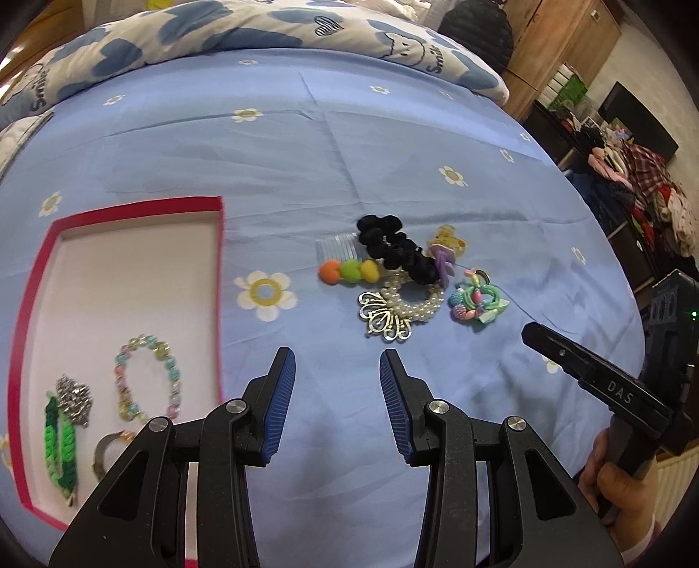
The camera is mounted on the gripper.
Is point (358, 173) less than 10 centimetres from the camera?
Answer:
no
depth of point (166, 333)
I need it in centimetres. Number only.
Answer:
17.2
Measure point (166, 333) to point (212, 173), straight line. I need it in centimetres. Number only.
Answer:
18.5
